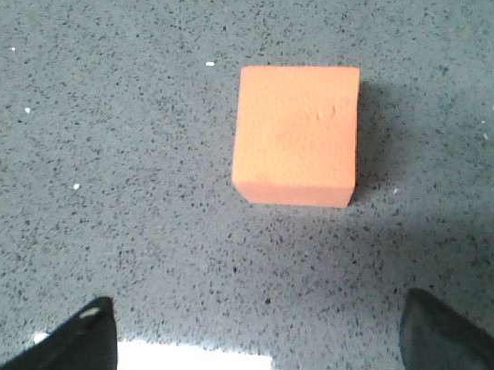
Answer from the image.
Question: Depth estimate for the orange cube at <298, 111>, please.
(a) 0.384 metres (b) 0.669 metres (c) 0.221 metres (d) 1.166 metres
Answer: (c) 0.221 metres

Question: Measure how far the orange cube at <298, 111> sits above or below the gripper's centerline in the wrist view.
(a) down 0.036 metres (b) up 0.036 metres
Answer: (b) up 0.036 metres

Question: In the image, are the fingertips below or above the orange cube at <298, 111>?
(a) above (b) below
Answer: (b) below

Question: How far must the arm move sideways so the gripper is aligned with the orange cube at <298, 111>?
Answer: right 0.016 metres

